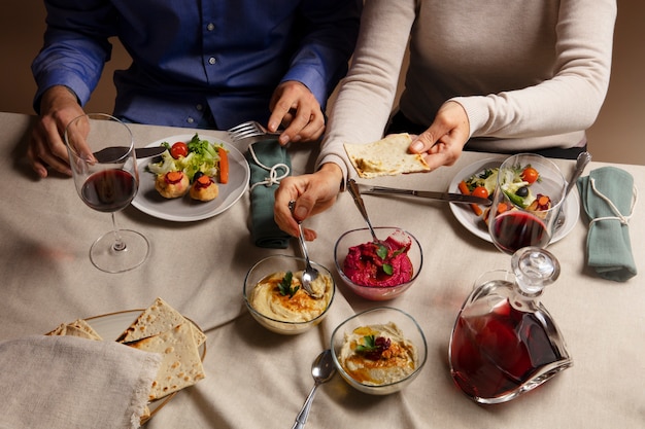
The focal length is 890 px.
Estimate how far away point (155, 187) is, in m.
1.325
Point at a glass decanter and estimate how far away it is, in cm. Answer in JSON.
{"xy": [508, 331], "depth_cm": 105.3}
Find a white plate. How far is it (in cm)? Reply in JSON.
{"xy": [477, 220], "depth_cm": 125.6}
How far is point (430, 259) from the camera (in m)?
1.226
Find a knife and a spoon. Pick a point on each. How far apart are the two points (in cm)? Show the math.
Knife: at (426, 194), depth ≈ 129.9 cm
Spoon: at (308, 267), depth ≈ 117.6 cm
Offset in the image plane ≈ 19.7 cm
Depth offset = 129.9 - 117.6 = 12.3 cm
Straight-line distance = √(offset in the image plane² + depth offset²) = √(19.7² + 12.3²) = 23.2 cm
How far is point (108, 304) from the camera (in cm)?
118.0
